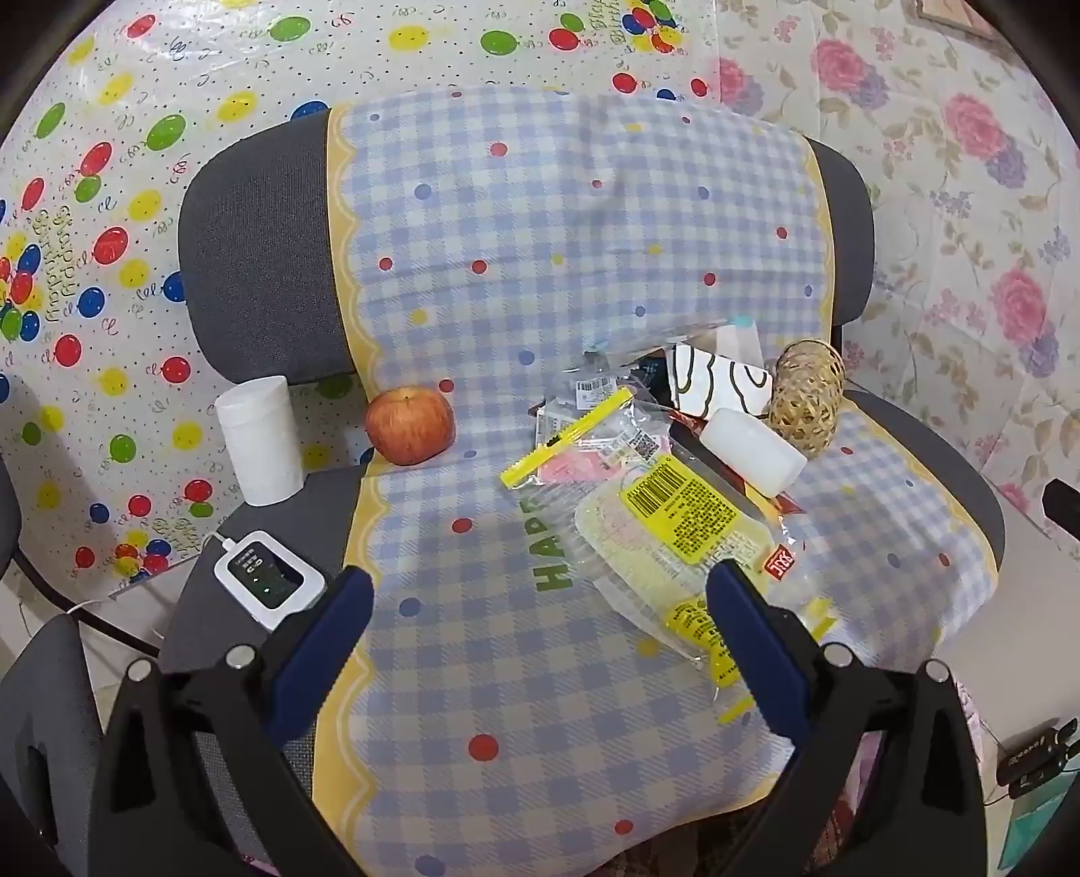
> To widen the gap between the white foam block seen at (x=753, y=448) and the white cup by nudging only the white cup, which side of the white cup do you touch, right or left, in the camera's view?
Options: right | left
right
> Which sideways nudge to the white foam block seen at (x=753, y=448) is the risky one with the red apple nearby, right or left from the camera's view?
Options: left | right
left
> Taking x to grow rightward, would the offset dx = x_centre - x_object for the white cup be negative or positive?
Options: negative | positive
positive
